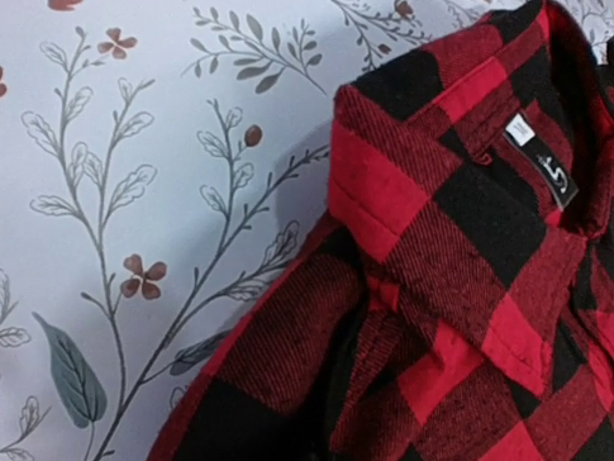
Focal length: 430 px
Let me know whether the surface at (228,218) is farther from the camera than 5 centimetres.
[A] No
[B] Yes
[B] Yes
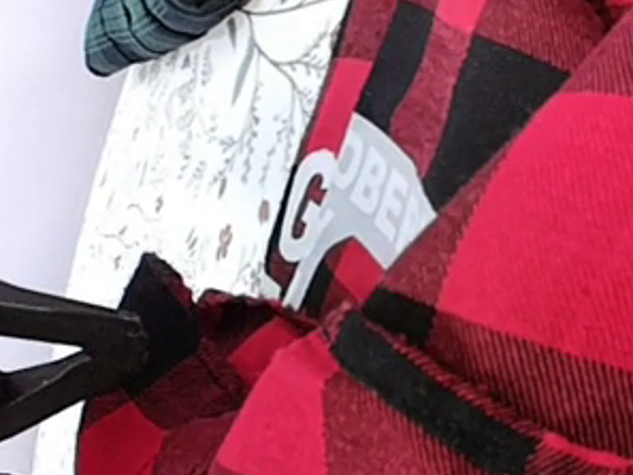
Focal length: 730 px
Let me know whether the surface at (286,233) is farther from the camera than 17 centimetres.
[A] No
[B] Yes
[B] Yes
